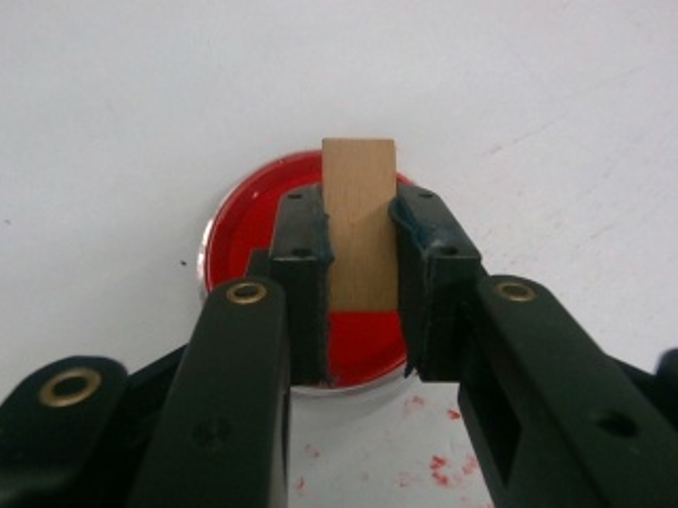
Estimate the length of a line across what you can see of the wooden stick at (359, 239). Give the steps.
Physical span: about 3.8 cm
Endpoints: (358, 138), (361, 311)
Span in the image = sqrt((361 - 358)^2 + (311 - 138)^2) = 173 px
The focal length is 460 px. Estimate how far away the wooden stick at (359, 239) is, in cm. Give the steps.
Distance = focal length * physical span / span in the image = 460 * 3.8 / 173 = 10.1 cm
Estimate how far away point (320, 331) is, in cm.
8.5
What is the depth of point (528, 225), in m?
0.164
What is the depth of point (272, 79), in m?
0.176
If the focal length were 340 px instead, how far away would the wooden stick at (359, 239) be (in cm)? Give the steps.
Distance = focal length * physical span / span in the image = 340 * 3.8 / 173 = 7.5 cm
